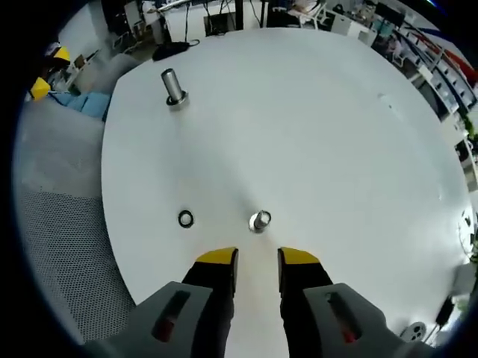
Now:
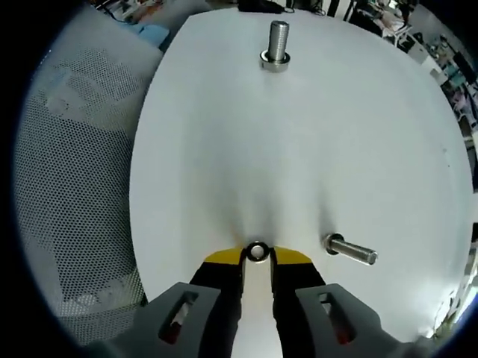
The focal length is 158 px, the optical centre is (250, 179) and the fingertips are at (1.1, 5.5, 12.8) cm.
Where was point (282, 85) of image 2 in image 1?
[187, 117]
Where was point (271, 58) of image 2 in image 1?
[174, 100]
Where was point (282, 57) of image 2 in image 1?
[180, 96]
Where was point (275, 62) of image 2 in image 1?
[179, 101]
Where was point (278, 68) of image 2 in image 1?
[181, 105]
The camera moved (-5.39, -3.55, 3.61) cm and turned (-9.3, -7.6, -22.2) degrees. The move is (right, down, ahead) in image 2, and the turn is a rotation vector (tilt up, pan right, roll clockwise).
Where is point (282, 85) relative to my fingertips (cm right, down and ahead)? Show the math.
Same point in image 1: (187, 117)
Lens distortion: too large to triangulate
Depth ~ 15.2 cm
Right of the camera ~ 3.6 cm
Down from the camera ~ -10.5 cm
Offset = (right, down, depth) - fingertips = (3.6, -10.5, 15.2) - (1.1, 5.5, 12.8) = (2.5, -16.0, 2.4) cm
Between the fingers? no
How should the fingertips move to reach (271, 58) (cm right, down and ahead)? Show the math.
Same point in image 1: (174, 100)
Lens distortion: too large to triangulate
Depth ~ 14.0 cm
Right of the camera ~ 2.4 cm
Down from the camera ~ -13.7 cm
Offset = (right, down, depth) - fingertips = (2.4, -13.7, 14.0) - (1.1, 5.5, 12.8) = (1.3, -19.2, 1.2) cm
Between the fingers? no
